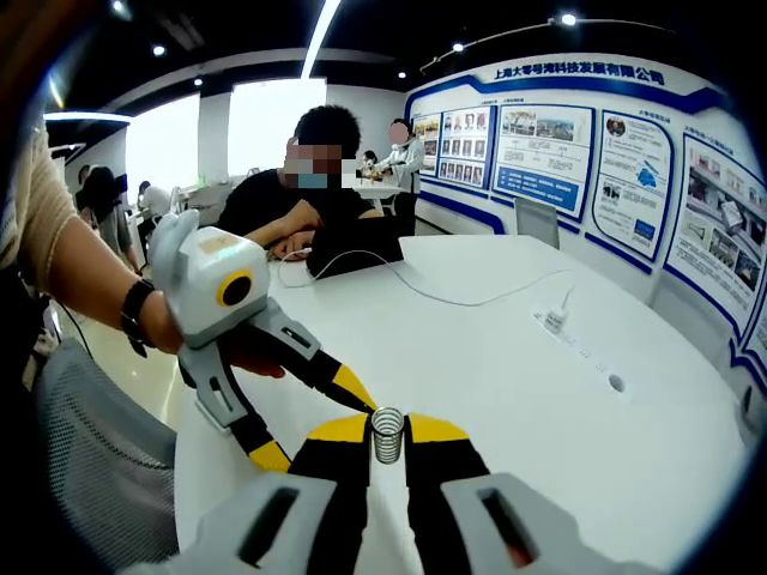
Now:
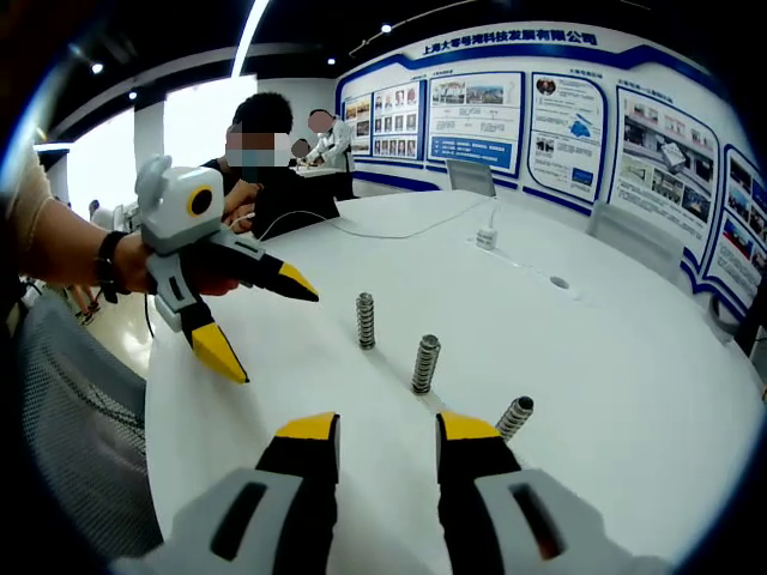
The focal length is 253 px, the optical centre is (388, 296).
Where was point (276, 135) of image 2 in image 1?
[341, 160]
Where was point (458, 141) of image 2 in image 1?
[525, 175]
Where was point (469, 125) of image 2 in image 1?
[537, 159]
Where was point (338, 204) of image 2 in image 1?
[403, 244]
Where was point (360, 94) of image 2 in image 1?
[429, 112]
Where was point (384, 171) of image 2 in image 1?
[448, 195]
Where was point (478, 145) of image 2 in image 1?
[545, 182]
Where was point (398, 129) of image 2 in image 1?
[465, 154]
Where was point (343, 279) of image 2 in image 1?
[401, 360]
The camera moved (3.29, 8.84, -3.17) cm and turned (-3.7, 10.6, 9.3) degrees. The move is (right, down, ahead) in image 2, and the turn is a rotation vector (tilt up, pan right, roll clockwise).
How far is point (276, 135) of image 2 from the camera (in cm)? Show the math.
Match in image 1: (341, 160)
Lens distortion: too large to triangulate
Estimated depth ~ 53.5 cm
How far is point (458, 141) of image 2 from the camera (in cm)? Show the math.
Match in image 1: (525, 175)
Lens distortion: too large to triangulate
Estimated depth ~ 221.0 cm
